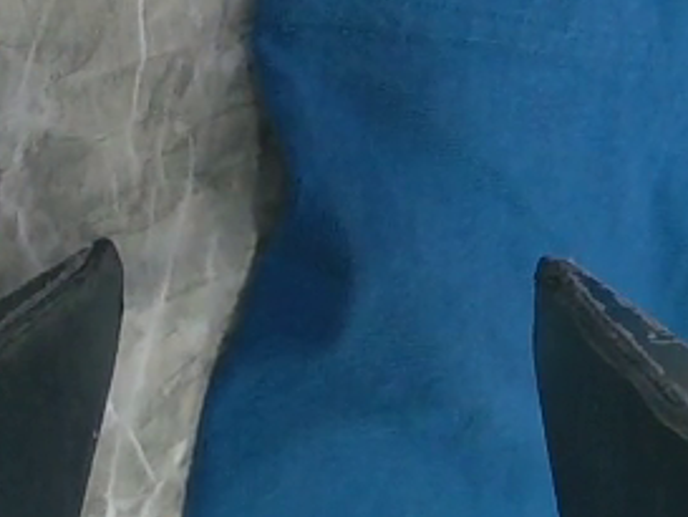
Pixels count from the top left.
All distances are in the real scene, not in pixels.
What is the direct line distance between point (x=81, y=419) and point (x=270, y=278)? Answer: 4.8 centimeters
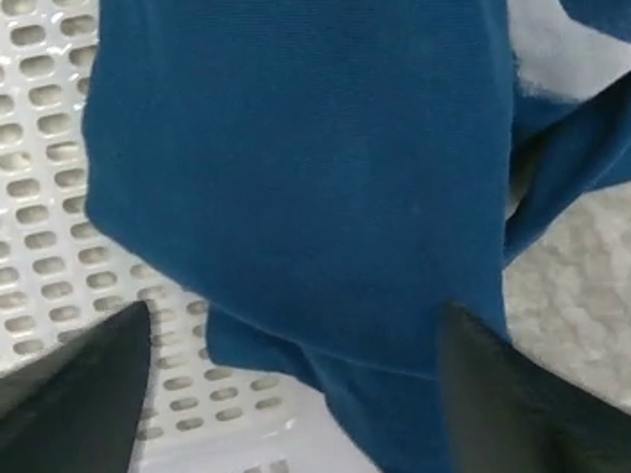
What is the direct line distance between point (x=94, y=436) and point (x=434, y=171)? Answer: 8.4 centimeters
